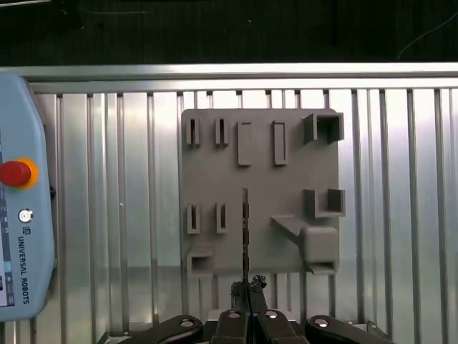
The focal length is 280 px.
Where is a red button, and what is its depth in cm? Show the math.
Position in the image: (15, 172)
Edge pixels: (16, 161), (16, 186)
Size in pixels = 186 - 161 = 25 px
Actual size: about 2.8 cm
Distance from the camera = focal length * actual size / size in pixels = 280 * 2.8 / 25 = 31.4 cm
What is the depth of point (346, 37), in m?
1.198
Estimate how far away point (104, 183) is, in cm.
37.0
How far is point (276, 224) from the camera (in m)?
0.352
